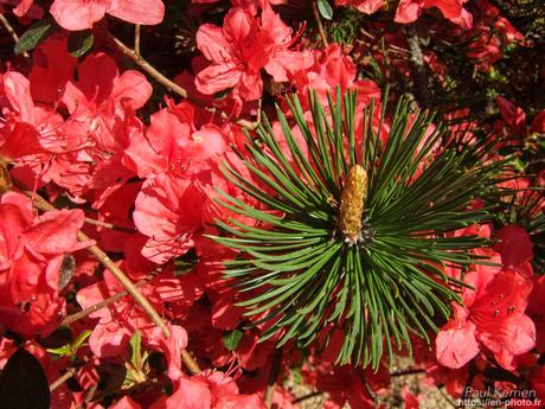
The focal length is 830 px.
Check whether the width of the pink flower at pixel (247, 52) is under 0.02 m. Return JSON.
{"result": false}
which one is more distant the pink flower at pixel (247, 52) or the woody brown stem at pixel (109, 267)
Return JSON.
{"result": "pink flower"}
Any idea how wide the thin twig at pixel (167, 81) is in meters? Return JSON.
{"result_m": 0.003}
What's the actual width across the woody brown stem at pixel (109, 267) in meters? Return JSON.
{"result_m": 0.003}
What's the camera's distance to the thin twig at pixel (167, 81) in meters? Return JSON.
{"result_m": 0.392}
